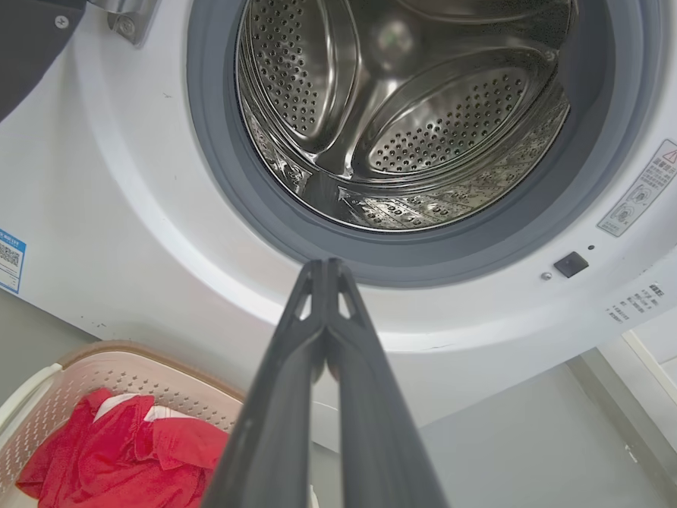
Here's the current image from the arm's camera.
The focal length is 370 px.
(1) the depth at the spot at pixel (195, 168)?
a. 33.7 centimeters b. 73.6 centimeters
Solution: a
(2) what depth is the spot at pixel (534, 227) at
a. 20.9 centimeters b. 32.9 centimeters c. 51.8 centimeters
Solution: b
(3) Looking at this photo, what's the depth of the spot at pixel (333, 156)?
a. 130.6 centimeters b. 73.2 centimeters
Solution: b
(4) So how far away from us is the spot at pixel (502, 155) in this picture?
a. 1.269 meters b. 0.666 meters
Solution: b
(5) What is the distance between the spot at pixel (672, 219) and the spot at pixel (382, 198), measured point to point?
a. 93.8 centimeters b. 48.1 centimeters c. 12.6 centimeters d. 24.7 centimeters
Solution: b
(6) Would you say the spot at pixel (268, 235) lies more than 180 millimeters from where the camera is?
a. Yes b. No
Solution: a
